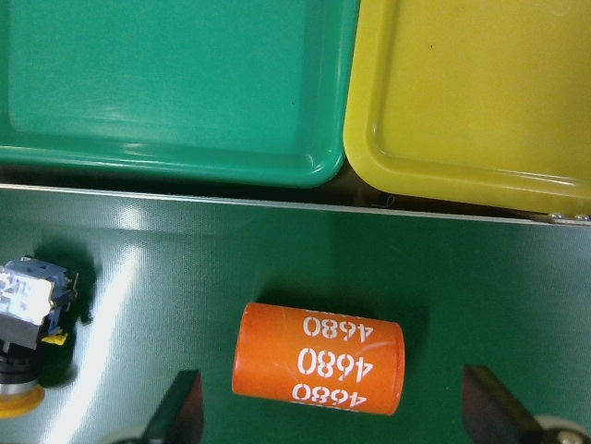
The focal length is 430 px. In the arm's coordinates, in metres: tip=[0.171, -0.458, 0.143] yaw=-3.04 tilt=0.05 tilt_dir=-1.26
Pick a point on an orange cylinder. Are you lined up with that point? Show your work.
Orange cylinder: pixel (305, 356)
Where the gripper would land: (323, 335)
Error right in the image ≈ -0.009 m
Error up in the image ≈ -0.009 m
Image right, in the arm's axes = (cos(yaw), sin(yaw)) = (cos(-3.04), sin(-3.04)) = (-0.995, -0.101)
Image up, in the arm's axes = (-sin(yaw), cos(yaw)) = (0.101, -0.995)
Move = error right × image right + error up × image up = -0.009 × (-0.995, -0.101) + (-0.009) × (0.101, -0.995) = (0.008, 0.010) m
Target = tip + move = (0.171, -0.458) + (0.008, 0.010) = (0.179, -0.448) m
Length of the move = √(0.008² + 0.010²) = 0.013 m
Lined up (within 0.02 m)? 0.013 < 0.02, so yes
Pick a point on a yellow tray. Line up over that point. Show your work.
Yellow tray: pixel (468, 105)
Where the gripper would land: (323, 335)
Error right in the image ≈ 0.104 m
Error up in the image ≈ 0.124 m
Image right, in the arm's axes = (cos(yaw), sin(yaw)) = (cos(-3.04), sin(-3.04)) = (-0.995, -0.101)
Image up, in the arm's axes = (-sin(yaw), cos(yaw)) = (0.101, -0.995)
Move = error right × image right + error up × image up = 0.104 × (-0.995, -0.101) + 0.124 × (0.101, -0.995) = (-0.091, -0.134) m
Target = tip + move = (0.171, -0.458) + (-0.091, -0.134) = (0.080, -0.592) m
Length of the move = √((-0.091)² + (-0.134)²) = 0.162 m
Lined up before moving (within 0.02 m)? 0.162 ≥ 0.02, so no
